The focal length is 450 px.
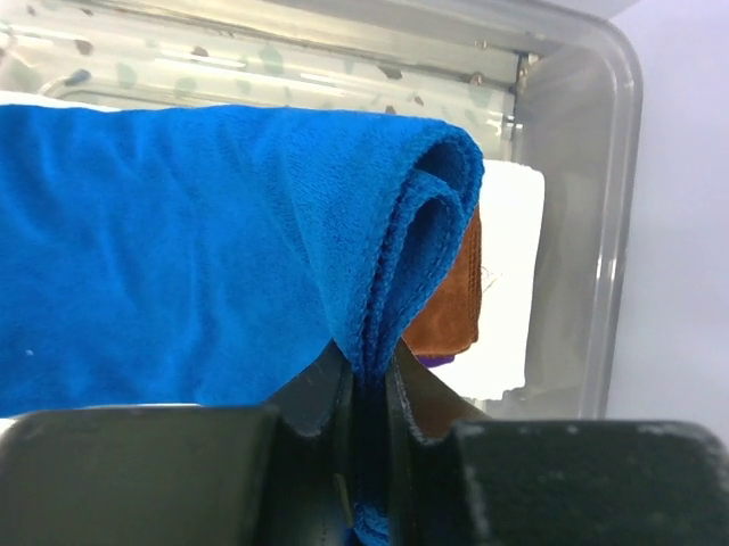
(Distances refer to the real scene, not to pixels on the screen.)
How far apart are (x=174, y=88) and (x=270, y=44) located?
70 mm

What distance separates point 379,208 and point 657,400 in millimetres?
250

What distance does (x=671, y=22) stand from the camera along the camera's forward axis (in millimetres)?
264

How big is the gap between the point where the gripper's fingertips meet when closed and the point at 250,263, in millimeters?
71

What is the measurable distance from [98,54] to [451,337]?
11.21 inches

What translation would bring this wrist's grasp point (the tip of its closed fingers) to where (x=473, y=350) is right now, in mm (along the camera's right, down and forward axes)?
(74, 34, 176)

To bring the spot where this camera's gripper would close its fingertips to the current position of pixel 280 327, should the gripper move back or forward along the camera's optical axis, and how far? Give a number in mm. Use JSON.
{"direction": "forward", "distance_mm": 40}

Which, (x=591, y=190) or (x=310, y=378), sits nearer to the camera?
(x=310, y=378)

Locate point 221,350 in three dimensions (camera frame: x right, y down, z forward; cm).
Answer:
(-7.0, 3.3, 20.5)

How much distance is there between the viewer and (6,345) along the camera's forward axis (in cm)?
21.0

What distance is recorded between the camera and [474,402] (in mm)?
82

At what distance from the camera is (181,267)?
0.689 feet

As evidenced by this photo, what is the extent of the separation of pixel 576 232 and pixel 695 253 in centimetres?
7.9

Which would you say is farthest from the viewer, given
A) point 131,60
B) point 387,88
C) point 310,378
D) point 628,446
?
point 387,88

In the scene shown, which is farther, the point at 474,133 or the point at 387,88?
the point at 474,133

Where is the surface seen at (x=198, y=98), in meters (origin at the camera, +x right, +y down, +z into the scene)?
(-0.115, -0.120, 0.293)

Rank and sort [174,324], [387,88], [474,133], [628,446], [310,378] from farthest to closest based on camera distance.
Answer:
[474,133] > [387,88] > [174,324] > [310,378] > [628,446]

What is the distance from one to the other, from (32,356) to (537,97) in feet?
1.239

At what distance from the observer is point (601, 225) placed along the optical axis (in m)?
0.296

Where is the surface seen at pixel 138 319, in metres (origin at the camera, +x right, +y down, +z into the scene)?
(-0.115, 0.019, 0.218)

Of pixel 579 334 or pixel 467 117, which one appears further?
pixel 467 117

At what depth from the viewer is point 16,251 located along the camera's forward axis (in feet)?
0.694

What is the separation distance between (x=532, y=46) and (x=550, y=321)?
0.658 ft

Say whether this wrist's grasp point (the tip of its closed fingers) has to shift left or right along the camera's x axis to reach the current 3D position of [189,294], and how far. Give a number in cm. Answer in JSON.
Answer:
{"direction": "left", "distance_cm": 8.5}

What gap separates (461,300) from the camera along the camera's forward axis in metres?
0.291

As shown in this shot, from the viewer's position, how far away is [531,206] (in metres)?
0.328

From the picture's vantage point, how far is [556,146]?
1.099 feet
